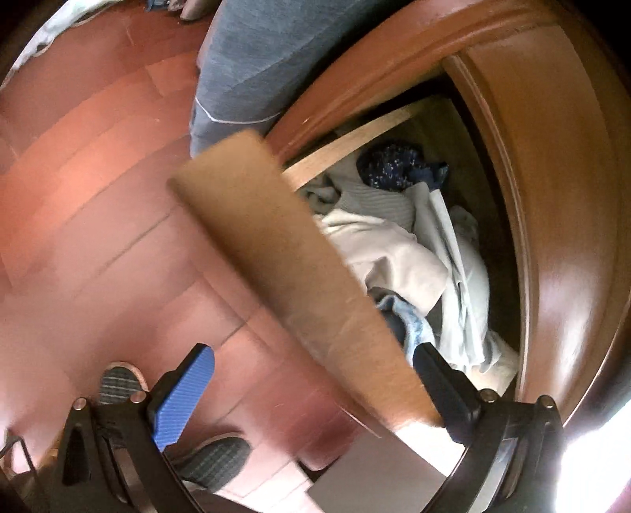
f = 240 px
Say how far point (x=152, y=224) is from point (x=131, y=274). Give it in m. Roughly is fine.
0.09 meters

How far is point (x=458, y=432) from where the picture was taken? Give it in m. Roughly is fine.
0.06 meters

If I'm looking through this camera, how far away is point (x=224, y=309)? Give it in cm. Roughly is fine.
41 centimeters

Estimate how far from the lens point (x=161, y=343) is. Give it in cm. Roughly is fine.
34 centimeters

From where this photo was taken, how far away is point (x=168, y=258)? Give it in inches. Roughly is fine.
14 inches

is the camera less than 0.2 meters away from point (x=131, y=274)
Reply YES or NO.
NO

